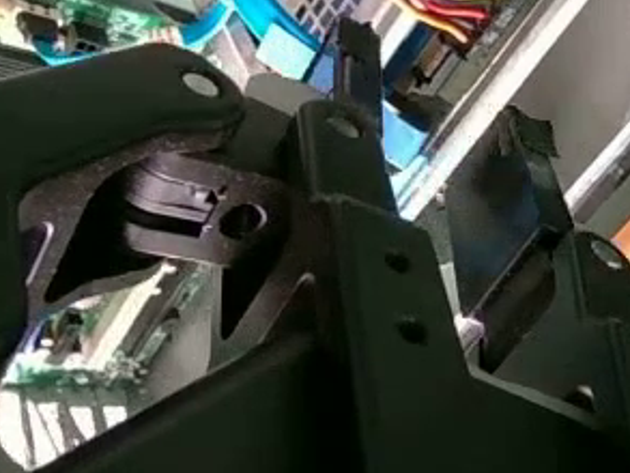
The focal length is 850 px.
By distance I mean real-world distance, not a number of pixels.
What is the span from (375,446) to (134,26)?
0.984ft

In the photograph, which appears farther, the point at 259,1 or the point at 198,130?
the point at 259,1

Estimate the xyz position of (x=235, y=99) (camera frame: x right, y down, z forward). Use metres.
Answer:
(-0.010, -0.017, 0.107)

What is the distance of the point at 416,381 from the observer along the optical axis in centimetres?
7.7

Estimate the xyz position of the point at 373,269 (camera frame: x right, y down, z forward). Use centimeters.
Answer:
(0.6, 0.3, 8.7)

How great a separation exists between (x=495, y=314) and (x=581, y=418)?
0.132 feet

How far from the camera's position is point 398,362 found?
0.255ft

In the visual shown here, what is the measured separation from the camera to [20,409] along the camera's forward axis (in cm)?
48.3

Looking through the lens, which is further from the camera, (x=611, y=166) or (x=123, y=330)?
(x=123, y=330)

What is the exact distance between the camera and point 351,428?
73 millimetres

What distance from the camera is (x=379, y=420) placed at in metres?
0.071

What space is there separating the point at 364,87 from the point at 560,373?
60mm

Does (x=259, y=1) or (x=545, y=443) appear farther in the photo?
(x=259, y=1)

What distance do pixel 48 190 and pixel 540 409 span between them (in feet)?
0.175

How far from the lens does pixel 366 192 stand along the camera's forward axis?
10.5 cm

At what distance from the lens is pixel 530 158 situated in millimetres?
141

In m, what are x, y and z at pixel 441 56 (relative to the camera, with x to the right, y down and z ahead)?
(0.033, -0.047, 0.217)

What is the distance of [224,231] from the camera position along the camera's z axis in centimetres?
11.1

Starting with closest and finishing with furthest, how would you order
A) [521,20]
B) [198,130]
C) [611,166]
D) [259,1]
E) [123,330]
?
[198,130] → [259,1] → [521,20] → [611,166] → [123,330]

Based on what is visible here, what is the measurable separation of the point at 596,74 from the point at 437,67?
8.0cm

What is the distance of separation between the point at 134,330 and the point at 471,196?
1.168 ft

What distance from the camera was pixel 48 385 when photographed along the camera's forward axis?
49.7 centimetres

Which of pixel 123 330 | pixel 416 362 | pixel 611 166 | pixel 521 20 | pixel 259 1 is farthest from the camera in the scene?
pixel 123 330
